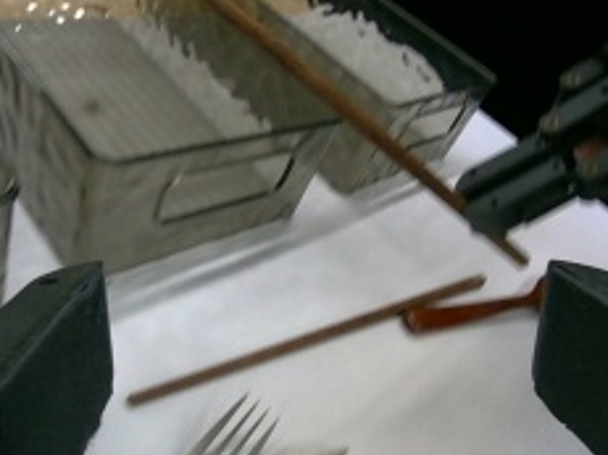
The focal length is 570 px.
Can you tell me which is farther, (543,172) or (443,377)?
(443,377)

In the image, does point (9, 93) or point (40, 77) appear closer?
point (9, 93)

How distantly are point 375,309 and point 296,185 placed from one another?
0.086 meters

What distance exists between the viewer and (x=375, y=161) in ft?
1.293

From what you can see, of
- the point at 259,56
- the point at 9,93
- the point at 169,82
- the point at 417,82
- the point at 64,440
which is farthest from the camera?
the point at 417,82

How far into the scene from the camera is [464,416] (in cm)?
30.0

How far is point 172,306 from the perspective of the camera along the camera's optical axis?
0.276 meters

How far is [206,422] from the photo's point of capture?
24.0cm

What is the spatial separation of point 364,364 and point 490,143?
33.5 cm

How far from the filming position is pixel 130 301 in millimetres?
269

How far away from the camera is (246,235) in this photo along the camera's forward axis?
1.098ft

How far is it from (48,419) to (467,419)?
0.267m

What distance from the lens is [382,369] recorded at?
301mm

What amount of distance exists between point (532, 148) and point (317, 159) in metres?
0.125

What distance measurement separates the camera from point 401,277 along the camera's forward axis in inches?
14.31

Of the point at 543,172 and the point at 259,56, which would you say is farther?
the point at 259,56

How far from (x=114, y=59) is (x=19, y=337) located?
381 mm

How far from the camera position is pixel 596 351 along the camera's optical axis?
0.084 metres

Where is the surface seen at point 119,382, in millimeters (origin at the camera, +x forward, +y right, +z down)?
(237, -79, 66)

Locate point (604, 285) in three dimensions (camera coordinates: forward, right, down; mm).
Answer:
(88, 45, 9)

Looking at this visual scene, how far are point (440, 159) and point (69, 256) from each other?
1.095 feet

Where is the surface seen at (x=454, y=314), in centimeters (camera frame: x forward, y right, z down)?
(34.6, 9.0, 5.3)

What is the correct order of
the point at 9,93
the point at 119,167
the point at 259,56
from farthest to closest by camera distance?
the point at 259,56, the point at 9,93, the point at 119,167
